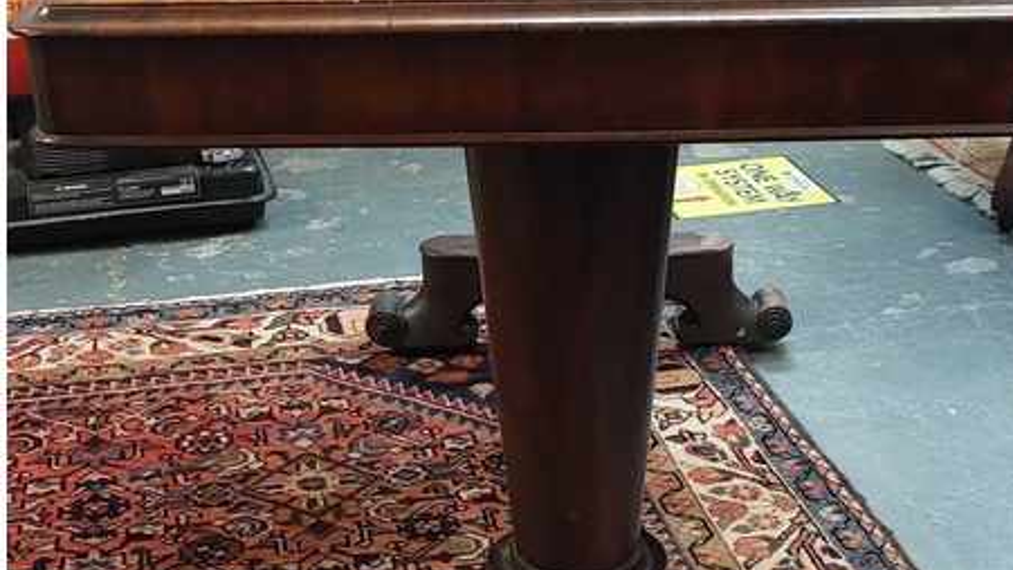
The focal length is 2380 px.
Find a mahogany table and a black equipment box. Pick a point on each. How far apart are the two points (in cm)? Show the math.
Mahogany table: pixel (567, 146), depth: about 189.5 cm
Black equipment box: pixel (124, 189), depth: about 315.5 cm
Gap in the image plane: about 58.5 cm
Depth gap = 315.5 - 189.5 = 126.0 cm
Total distance = sqrt(gap in the image plane^2 + depth gap^2) = sqrt(58.5^2 + 126.0^2) = 138.9 cm
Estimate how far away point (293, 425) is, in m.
2.648
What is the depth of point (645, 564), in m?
2.101
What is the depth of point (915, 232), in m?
3.105
